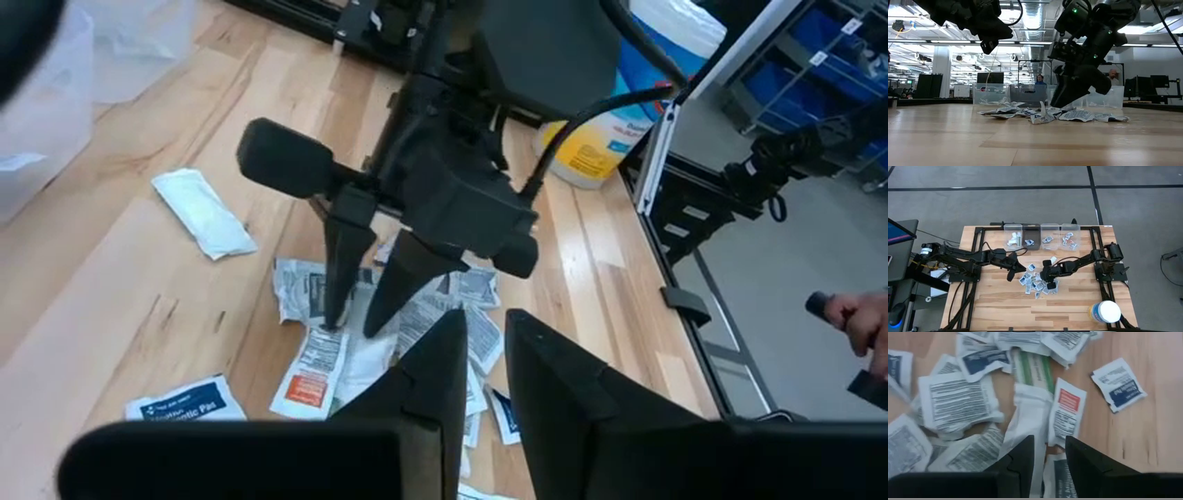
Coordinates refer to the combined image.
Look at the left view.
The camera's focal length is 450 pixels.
With respect to the fingers, the single white packet at column 204, row 213 is located on the left.
The single white packet at column 204, row 213 appears at a camera distance of 0.313 metres.
